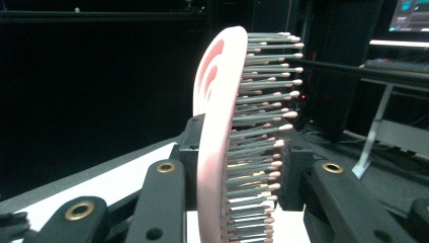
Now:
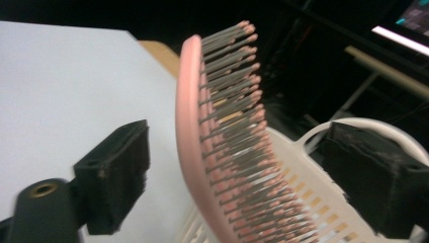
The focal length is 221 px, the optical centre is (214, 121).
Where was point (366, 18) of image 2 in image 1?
[360, 36]
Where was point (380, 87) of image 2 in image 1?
[405, 87]
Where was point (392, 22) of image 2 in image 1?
[385, 31]
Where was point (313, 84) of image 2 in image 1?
[338, 104]
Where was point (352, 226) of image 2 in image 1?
out of view
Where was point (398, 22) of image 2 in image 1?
[391, 30]
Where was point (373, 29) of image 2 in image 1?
[370, 42]
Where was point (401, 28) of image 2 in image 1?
[396, 34]
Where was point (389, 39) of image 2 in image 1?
[390, 47]
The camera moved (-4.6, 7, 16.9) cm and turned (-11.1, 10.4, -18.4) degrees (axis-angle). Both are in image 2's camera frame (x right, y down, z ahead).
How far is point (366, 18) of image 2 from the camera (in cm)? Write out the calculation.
In image 1: (360, 36)
Lens distortion: small
With the camera's turn undone = (360, 36) rotated by (11.1, -10.4, 18.4) degrees = (341, 40)
Parallax in x = 341 - 366 = -25 px
Pixels from centre = 341 - 214 = 127 px
Depth = (focal length * move right - pixels from centre * move ahead) / parallax = (221 * (-4.6) - 127 * 16.9) / (-25) = (-1016.6 - 2146.3) / (-25) = -3162.9 / (-25) = 126.5 cm
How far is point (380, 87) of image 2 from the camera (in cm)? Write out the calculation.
In image 1: (405, 87)
Lens distortion: small
With the camera's turn undone = (405, 87) rotated by (11.1, -10.4, 18.4) degrees = (354, 100)
Parallax in x = 354 - 380 = -26 px
Pixels from centre = 354 - 214 = 140 px
Depth = (focal length * move right - pixels from centre * move ahead) / parallax = (221 * (-4.6) - 140 * 16.9) / (-26) = (-1016.6 - 2366) / (-26) = -3382.6 / (-26) = 130.1 cm
